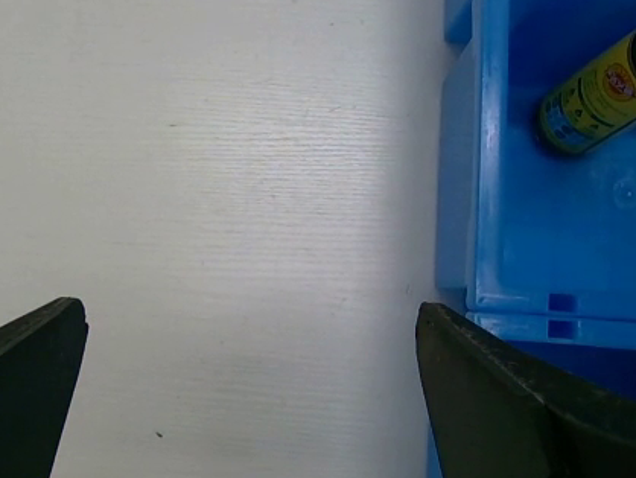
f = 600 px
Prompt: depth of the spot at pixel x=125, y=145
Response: 0.355 m

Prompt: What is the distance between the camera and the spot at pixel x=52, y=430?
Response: 0.125 m

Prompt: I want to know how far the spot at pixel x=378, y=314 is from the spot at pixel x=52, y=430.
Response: 0.247 m

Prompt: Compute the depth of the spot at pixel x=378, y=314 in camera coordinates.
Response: 0.354 m

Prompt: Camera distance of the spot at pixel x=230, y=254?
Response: 0.352 m

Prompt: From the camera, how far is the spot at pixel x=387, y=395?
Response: 0.349 m

